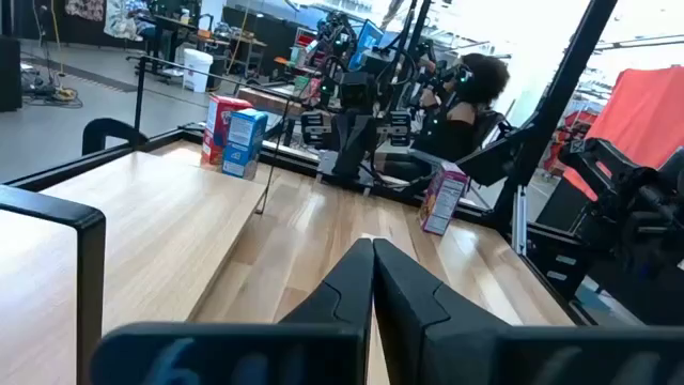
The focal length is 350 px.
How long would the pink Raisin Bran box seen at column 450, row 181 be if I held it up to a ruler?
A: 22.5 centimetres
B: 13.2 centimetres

B

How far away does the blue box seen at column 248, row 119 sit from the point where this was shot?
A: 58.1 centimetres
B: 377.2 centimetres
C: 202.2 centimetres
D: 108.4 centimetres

A

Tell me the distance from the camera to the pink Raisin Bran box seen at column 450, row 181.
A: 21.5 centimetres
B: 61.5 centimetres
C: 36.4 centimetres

B

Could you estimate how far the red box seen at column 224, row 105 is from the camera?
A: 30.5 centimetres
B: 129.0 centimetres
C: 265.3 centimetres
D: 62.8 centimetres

D

